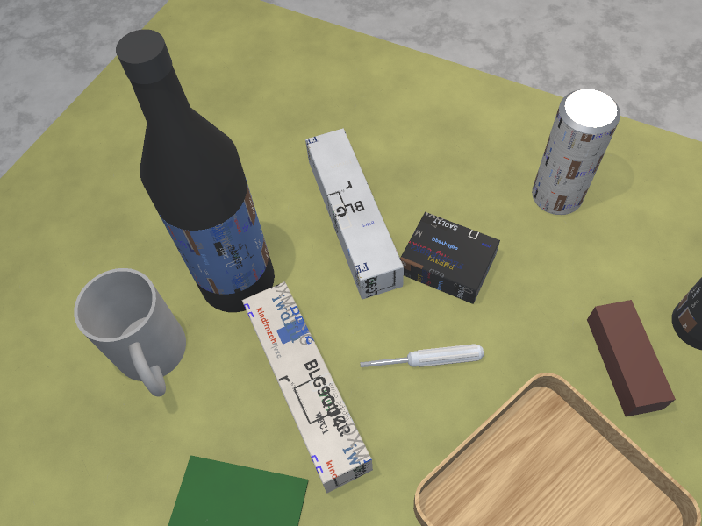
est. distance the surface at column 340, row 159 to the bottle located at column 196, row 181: 23.7 cm.
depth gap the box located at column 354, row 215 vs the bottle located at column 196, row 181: 17.2 cm.
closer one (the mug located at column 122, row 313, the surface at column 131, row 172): The mug located at column 122, row 313.
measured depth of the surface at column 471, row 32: 206.9 cm.
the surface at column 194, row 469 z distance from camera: 56.5 cm.
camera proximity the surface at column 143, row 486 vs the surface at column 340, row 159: The surface at column 143, row 486.
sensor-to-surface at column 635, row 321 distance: 58.7 cm.
